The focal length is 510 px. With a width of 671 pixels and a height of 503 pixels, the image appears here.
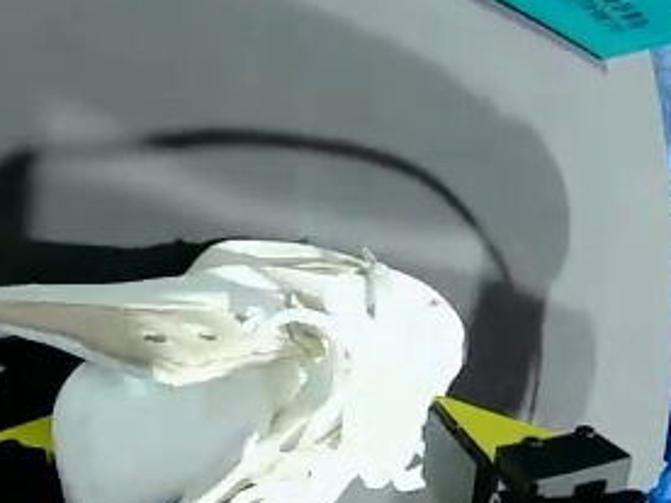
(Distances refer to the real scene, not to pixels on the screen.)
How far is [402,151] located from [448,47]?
0.310 feet

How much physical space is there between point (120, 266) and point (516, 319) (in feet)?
0.910

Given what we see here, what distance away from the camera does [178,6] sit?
0.675 ft

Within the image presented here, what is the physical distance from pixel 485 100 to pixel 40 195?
0.956 ft

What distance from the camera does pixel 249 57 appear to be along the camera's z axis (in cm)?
22.8

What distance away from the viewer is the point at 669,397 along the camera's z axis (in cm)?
66.2

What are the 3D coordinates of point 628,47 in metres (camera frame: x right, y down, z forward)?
(0.320, -0.209, 0.456)

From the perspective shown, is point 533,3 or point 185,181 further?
point 533,3

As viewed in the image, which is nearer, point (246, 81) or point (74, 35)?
point (74, 35)

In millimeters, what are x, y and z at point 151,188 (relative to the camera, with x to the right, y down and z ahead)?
(-74, -26, 199)

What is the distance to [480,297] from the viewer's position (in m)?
0.330

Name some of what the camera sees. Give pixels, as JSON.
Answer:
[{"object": "tongue", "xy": [156, 436]}]

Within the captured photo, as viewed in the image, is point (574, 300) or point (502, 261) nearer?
point (502, 261)

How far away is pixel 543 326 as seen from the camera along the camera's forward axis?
0.384 m

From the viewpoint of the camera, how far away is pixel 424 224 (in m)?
0.297

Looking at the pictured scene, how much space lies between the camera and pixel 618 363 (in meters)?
0.497

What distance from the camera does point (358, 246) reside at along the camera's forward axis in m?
0.265

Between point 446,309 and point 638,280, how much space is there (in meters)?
0.448
